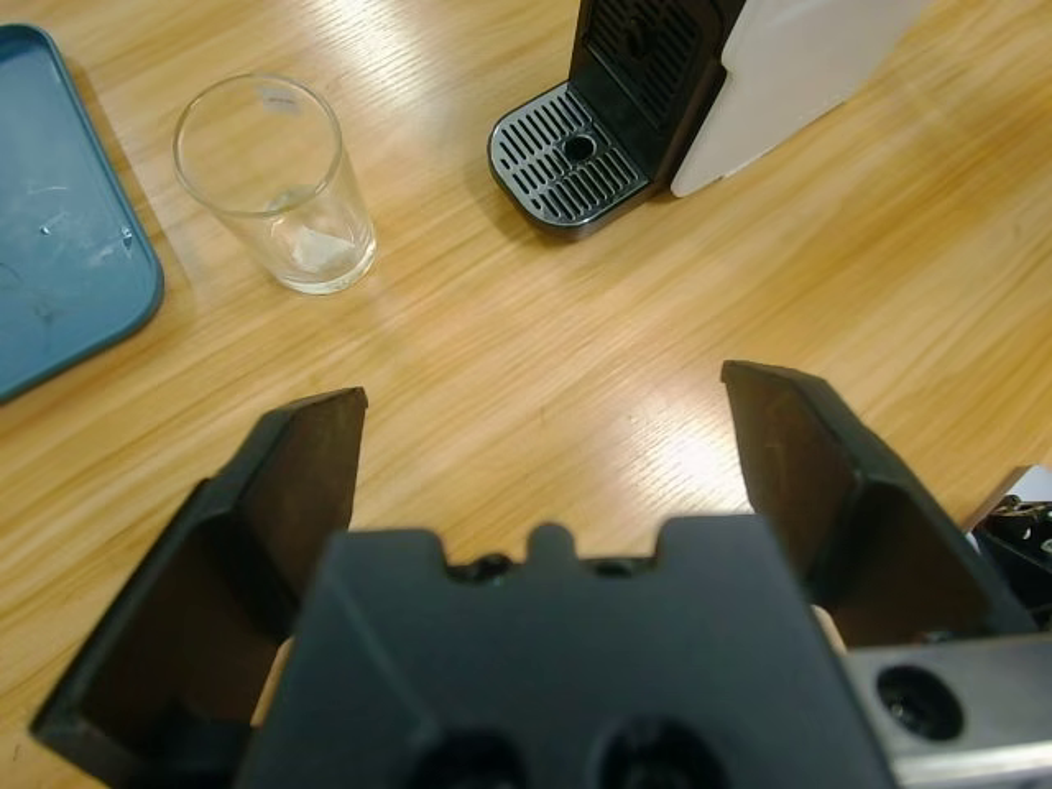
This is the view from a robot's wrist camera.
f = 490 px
> What distance is there between the white coffee machine seen at 684,89 and the drip tray seen at 561,165?
(A) 3 inches (B) 2 inches
(A)
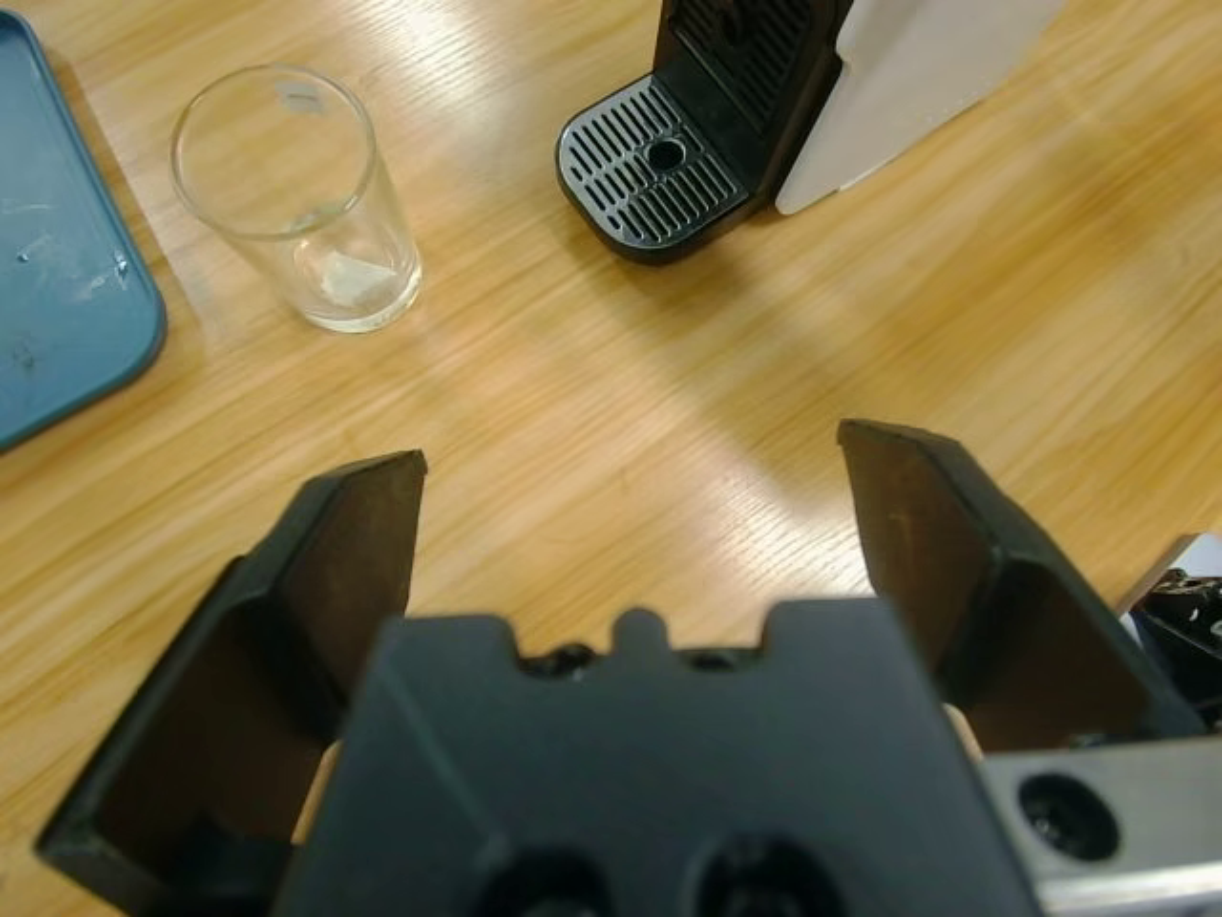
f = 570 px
> What distance is there between the white coffee machine seen at 770,100 and the drip tray seen at 642,172?
(A) 2 inches (B) 3 inches
(B)
